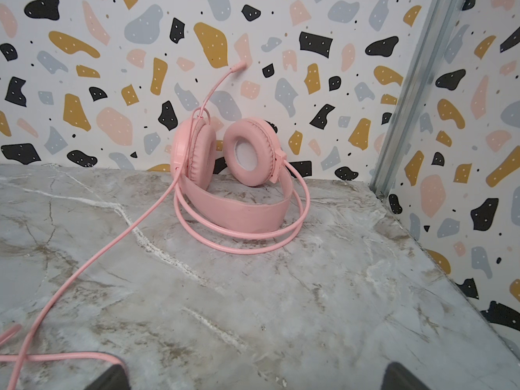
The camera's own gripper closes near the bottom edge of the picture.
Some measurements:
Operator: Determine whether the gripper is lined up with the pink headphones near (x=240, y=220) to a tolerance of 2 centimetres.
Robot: no
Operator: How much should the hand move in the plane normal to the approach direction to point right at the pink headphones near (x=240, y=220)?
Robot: left by 1.6 centimetres, down by 4.3 centimetres
